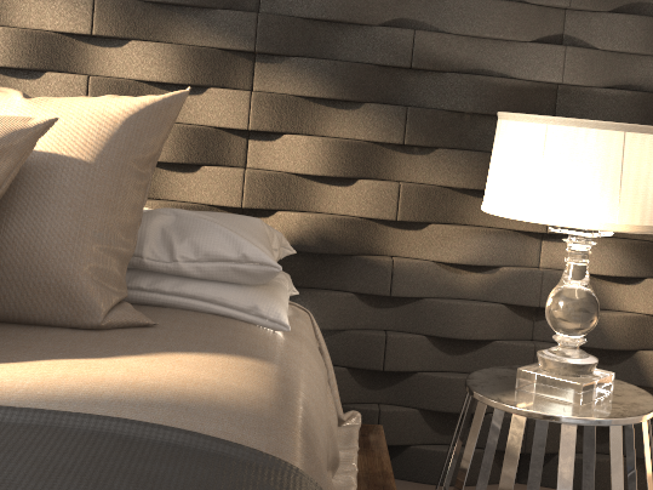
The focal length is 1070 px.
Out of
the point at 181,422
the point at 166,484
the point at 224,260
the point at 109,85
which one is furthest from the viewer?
the point at 109,85

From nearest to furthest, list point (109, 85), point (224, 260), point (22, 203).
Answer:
point (22, 203) < point (224, 260) < point (109, 85)

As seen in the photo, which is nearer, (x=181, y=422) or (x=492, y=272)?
(x=181, y=422)

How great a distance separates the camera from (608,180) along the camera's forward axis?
2168 mm

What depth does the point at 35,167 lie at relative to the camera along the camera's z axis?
2.08 metres

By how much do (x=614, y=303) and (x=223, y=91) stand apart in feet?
3.89

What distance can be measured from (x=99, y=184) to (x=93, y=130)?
11 cm

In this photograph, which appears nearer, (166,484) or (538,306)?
(166,484)

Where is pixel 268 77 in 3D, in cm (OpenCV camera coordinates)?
(-15, -43, 275)

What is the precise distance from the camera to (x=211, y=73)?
273cm

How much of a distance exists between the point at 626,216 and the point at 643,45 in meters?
0.74

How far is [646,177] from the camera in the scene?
218 centimetres

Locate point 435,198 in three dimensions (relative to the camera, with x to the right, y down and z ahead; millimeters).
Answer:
(287, -123, 2784)

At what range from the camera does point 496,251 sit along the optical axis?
2796 millimetres

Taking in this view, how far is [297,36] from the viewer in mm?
2721

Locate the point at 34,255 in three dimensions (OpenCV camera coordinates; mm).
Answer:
(-533, 17, 2033)

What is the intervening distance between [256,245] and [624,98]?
1084mm

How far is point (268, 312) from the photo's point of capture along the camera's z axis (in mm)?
2326

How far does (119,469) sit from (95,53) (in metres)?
1.63

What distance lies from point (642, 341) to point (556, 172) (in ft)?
2.81

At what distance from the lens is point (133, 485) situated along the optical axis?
1295mm

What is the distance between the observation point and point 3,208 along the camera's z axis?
205 centimetres

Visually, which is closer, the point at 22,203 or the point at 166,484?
the point at 166,484
